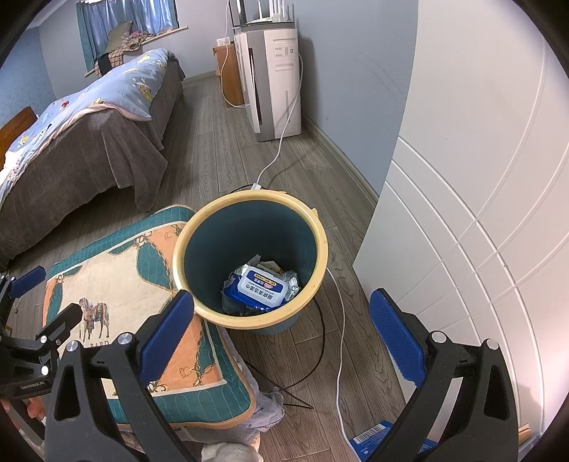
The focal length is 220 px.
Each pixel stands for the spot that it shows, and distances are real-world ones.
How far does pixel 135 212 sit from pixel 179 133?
0.698 m

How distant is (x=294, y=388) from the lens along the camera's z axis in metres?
0.410

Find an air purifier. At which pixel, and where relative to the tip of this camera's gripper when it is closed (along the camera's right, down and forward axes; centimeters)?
[277,78], offset (-1.7, -70.7, 65.1)

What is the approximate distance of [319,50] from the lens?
24.82 inches

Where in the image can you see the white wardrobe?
(480, 213)

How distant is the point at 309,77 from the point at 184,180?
0.738 m

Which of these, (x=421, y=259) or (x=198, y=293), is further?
(x=198, y=293)

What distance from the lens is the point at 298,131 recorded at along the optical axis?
40.16 inches

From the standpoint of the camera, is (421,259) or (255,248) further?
(255,248)

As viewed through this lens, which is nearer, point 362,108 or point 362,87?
point 362,87

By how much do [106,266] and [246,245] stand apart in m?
0.344

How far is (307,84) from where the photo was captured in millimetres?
854

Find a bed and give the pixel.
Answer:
(89, 117)

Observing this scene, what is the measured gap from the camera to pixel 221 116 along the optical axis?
130.4 cm

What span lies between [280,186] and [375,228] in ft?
1.551

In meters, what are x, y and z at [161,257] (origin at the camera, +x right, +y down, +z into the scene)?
(-0.231, 0.048, 0.373)

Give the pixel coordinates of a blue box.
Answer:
(373,437)

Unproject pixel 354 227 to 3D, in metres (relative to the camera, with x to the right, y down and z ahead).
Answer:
(0.233, -0.018, 0.679)

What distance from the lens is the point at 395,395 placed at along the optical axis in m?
0.368

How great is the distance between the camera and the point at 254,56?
67.5cm

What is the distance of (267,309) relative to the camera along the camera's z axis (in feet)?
1.373
